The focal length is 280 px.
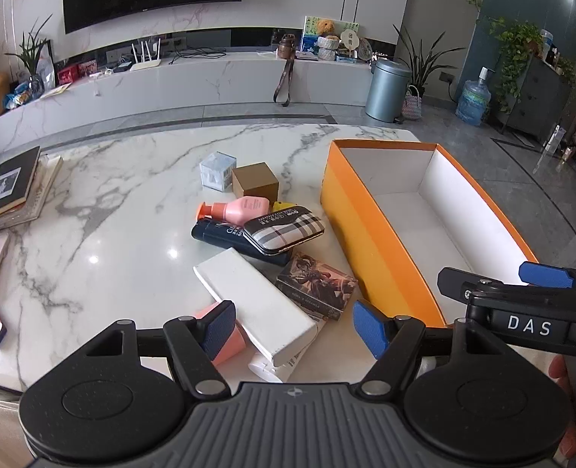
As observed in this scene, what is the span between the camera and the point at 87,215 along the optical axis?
0.403 meters

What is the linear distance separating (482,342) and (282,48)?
1.870 metres

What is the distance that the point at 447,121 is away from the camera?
1969 mm

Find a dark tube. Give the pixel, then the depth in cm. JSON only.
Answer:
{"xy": [231, 240], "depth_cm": 35.8}

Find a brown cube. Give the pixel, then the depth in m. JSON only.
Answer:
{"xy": [255, 180], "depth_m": 0.420}

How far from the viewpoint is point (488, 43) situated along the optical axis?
1.623 m

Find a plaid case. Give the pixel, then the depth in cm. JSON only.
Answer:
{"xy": [284, 230], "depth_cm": 34.6}

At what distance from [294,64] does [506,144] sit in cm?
204.0

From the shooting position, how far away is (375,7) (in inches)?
57.37

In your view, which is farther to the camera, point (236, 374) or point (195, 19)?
point (195, 19)

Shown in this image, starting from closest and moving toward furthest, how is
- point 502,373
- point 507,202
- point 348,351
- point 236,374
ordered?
point 502,373
point 236,374
point 348,351
point 507,202

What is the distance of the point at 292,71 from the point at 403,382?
73.11 inches

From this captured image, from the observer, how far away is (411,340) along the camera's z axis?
0.080 metres

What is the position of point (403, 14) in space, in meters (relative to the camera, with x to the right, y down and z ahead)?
(0.856, -1.654, 1.503)

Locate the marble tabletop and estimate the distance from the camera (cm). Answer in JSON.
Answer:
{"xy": [116, 198], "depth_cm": 43.5}

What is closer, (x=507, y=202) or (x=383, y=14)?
(x=507, y=202)

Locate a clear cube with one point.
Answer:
(217, 171)

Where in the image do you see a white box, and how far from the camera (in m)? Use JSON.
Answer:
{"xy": [255, 306], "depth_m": 0.279}

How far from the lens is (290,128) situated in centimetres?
64.1

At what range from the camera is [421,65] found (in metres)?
1.683

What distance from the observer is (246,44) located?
5.349 feet

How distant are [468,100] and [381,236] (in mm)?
2558

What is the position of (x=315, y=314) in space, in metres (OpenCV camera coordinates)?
(0.032, 0.095, 0.321)
